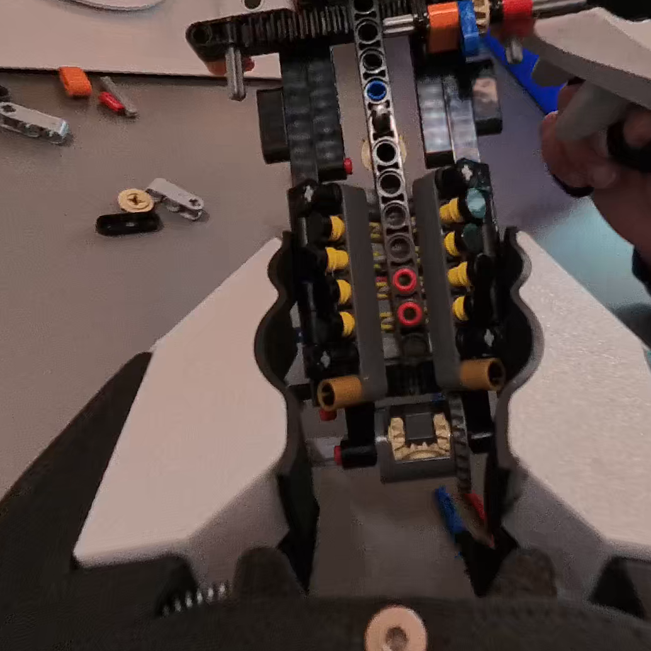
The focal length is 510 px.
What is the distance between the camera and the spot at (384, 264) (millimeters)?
approximately 125 millimeters

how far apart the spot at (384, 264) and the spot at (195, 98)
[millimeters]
approximately 196 millimeters

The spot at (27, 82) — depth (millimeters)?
approximately 234 millimeters

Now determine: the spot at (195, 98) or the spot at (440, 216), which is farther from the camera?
the spot at (195, 98)

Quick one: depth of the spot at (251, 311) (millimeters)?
approximately 104 millimeters

